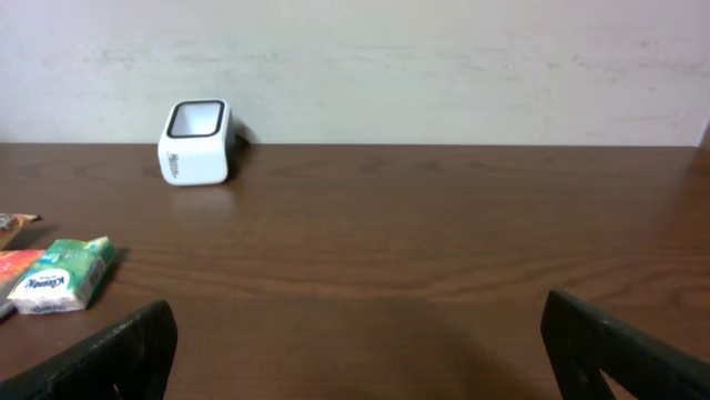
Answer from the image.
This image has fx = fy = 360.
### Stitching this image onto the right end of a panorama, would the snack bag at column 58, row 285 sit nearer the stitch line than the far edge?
yes

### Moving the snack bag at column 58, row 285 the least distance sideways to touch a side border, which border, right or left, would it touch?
left

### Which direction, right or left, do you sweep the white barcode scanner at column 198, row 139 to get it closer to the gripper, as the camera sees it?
right

